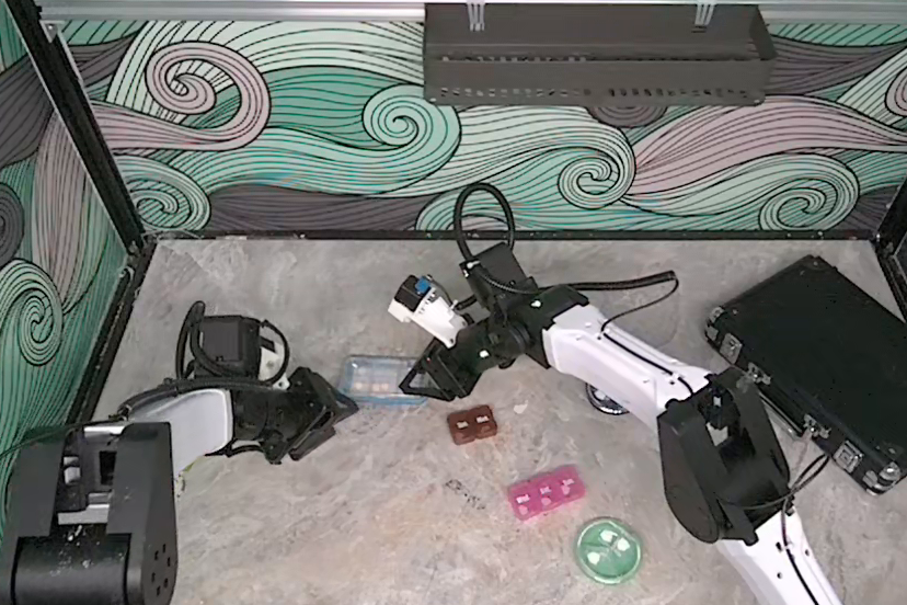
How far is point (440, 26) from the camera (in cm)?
96.5
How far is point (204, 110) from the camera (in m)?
1.110
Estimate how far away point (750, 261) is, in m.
1.209
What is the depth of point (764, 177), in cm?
120.6
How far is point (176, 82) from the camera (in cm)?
108.0
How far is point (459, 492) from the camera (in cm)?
96.0
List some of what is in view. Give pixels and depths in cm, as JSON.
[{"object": "pink pillbox", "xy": [530, 497], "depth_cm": 94.0}, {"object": "dark red pillbox", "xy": [471, 423], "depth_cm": 99.3}, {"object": "green round pillbox", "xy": [608, 551], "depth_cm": 89.8}, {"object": "black flat case", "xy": [874, 395], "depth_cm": 99.7}]
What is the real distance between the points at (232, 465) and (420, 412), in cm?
24.1
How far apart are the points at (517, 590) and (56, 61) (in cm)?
86.6
